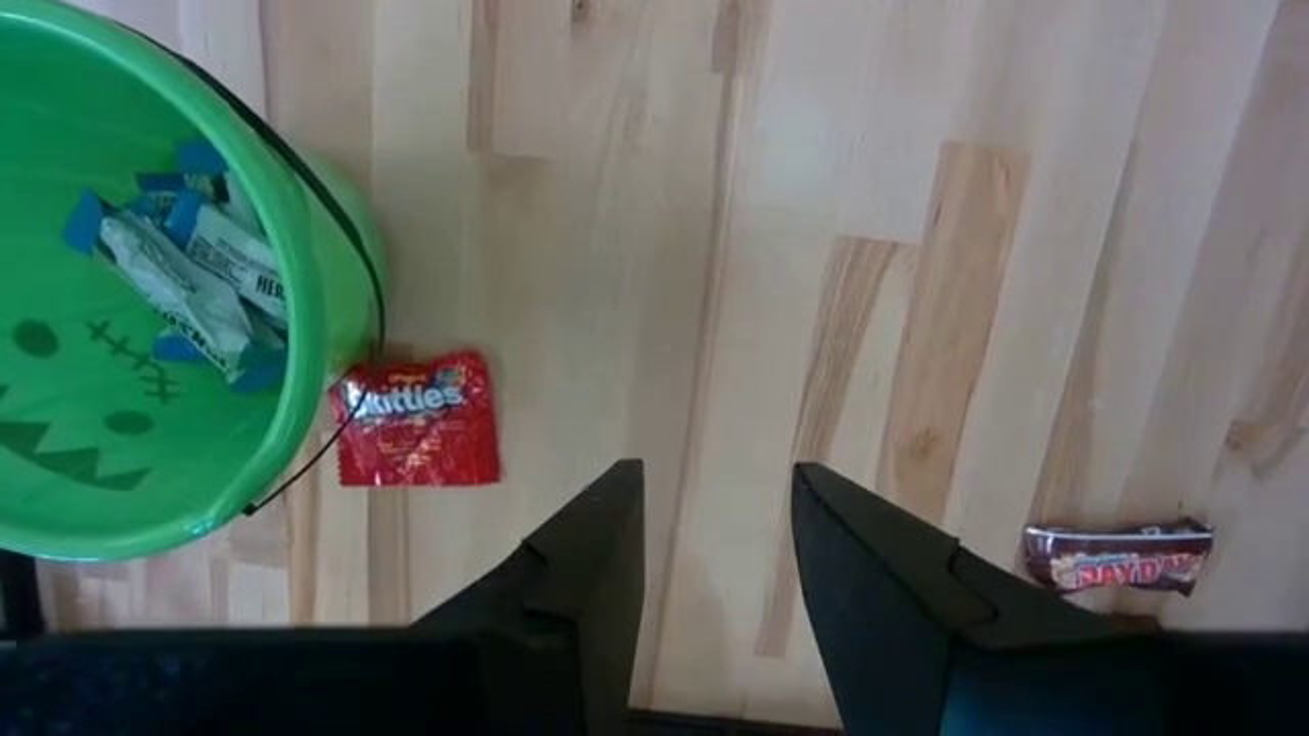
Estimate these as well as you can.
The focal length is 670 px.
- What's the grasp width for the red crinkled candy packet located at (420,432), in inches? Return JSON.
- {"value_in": 3.0}
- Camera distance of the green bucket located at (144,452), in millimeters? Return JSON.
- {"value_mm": 256}
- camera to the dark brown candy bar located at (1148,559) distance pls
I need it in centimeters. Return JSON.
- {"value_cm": 33.3}
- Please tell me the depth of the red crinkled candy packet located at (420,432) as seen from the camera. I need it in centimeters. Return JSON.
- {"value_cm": 33.4}
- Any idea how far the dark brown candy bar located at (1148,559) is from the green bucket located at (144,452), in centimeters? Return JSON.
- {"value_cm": 46.0}
